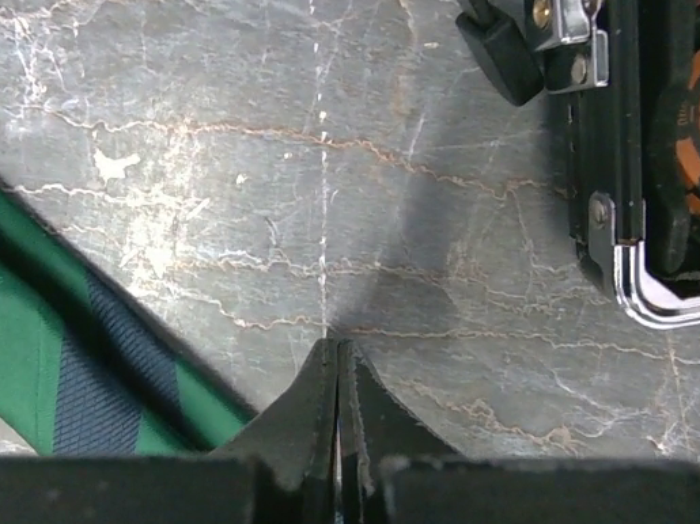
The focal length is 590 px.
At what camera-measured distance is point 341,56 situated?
0.14 metres

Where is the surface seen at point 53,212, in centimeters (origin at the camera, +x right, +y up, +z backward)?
(-7.4, 1.2, -14.6)

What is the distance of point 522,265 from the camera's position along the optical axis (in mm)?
146

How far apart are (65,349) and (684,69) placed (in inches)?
5.47

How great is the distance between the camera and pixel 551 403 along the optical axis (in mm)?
155

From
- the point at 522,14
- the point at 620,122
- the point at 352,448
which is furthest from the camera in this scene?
the point at 522,14

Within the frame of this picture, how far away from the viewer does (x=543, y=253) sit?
14.5 cm

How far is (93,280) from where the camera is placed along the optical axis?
0.15 metres

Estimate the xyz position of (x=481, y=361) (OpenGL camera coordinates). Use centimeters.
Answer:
(3.4, -2.6, -15.2)

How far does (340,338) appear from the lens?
0.497 feet

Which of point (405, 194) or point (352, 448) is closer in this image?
point (352, 448)

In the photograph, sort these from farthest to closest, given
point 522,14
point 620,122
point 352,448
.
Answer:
point 522,14 > point 620,122 > point 352,448

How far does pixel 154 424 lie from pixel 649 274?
0.385ft

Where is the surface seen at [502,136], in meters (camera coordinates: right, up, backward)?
(0.036, 0.029, -0.138)

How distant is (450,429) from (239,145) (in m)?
0.09

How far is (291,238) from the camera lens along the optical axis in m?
0.15

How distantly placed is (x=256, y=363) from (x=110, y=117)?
70mm

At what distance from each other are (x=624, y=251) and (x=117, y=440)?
0.12 metres

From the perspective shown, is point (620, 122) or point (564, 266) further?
point (564, 266)

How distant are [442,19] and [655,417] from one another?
11.5cm

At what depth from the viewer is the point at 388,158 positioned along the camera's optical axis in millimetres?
140

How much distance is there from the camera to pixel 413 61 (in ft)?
0.44
